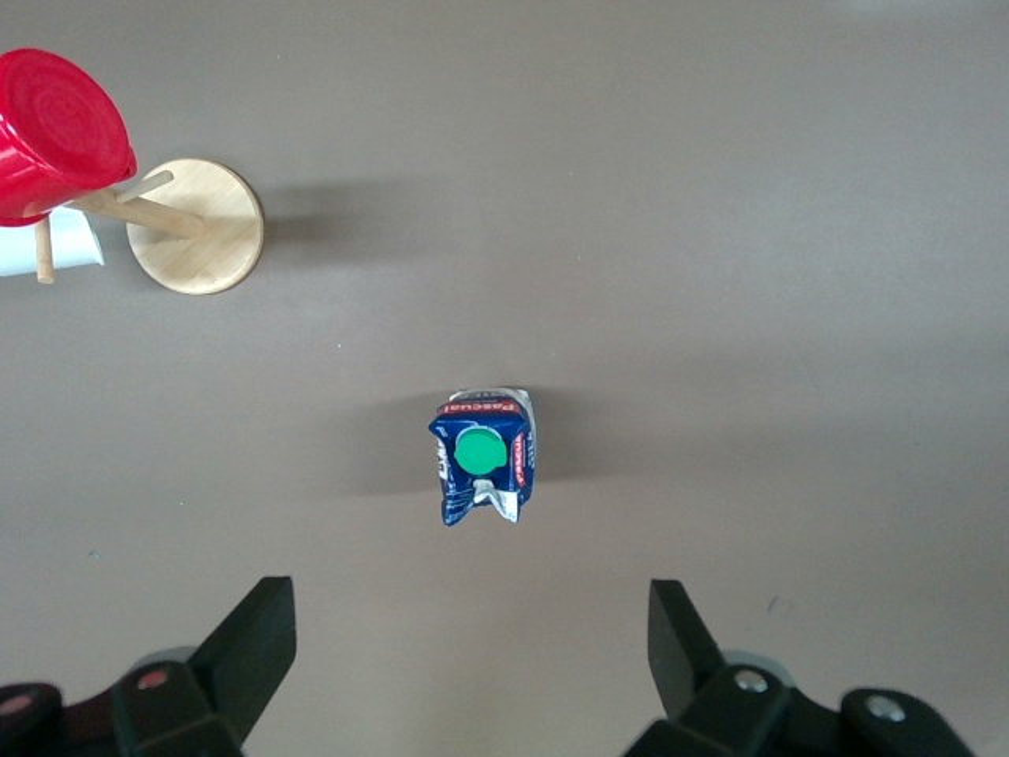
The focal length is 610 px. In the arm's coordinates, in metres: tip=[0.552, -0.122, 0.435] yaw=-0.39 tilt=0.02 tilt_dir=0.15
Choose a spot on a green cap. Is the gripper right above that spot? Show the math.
Green cap: at (481, 450)
Spot straight below the gripper: (489, 449)
Gap right in the image ≈ -0.006 m
Gap up in the image ≈ -0.001 m
Image right, in the arm's axes = (cos(yaw), sin(yaw)) = (cos(-0.39), sin(-0.39)) = (0.925, -0.380)
Image up, in the arm's axes = (-sin(yaw), cos(yaw)) = (0.380, 0.925)
Move = gap right * image right + gap up * image up = -0.006 * (0.925, -0.380) + (-0.001) * (0.380, 0.925) = (-0.006, 0.001) m
New position = tip + move = (0.552, -0.122) + (-0.006, 0.001) = (0.546, -0.121) m
Distance to move = sqrt((-0.006)^2 + 0.001^2) = 0.006 m
Lined up (within 0.02 m)? 0.006 < 0.02, so yes
